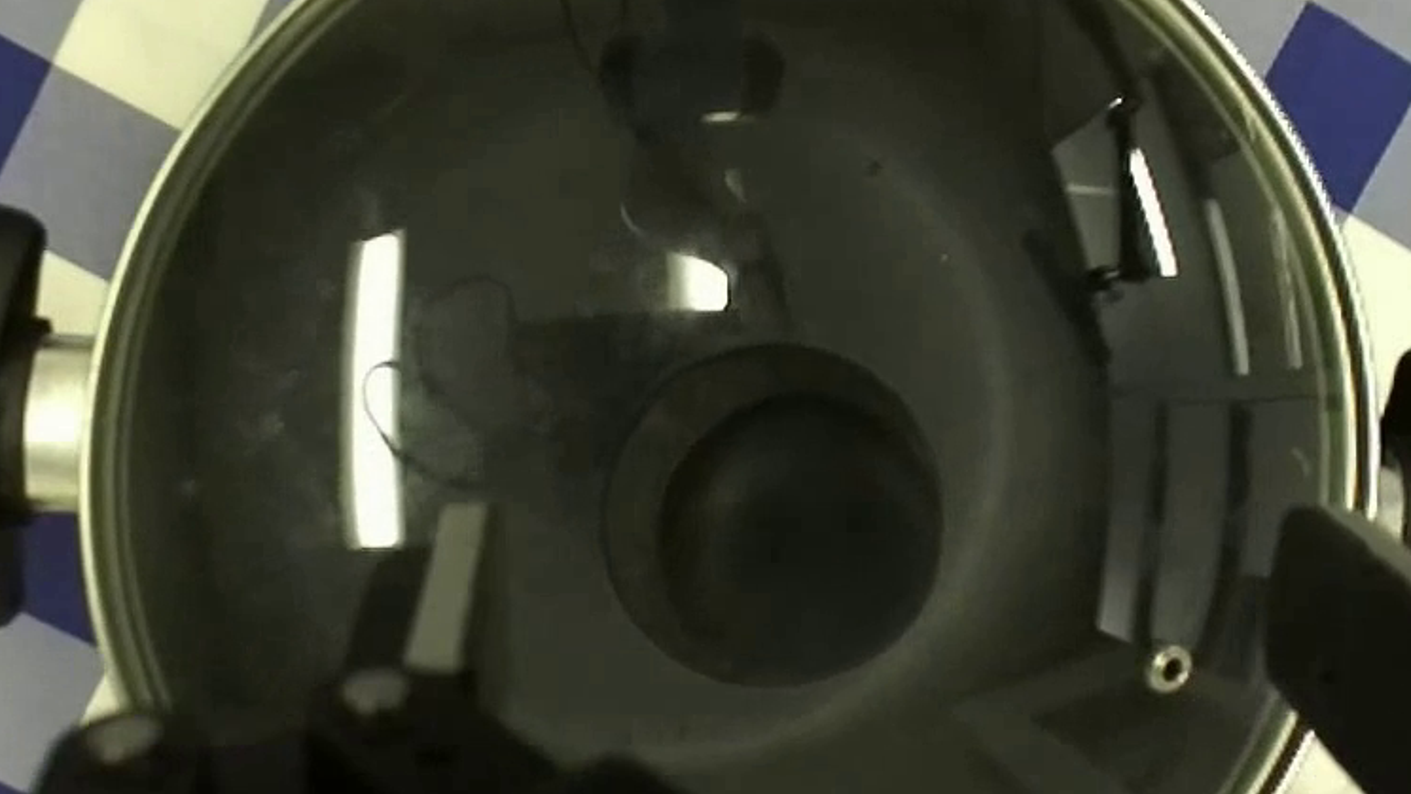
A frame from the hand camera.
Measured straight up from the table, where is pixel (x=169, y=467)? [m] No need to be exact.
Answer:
About 0.09 m
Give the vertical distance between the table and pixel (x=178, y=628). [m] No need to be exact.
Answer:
About 0.09 m
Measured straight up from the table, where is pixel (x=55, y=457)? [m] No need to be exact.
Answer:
About 0.10 m
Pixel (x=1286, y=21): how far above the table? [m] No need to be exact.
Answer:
About 0.00 m
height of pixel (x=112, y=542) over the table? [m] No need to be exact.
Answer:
About 0.10 m
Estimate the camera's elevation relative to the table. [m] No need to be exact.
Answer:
About 0.37 m
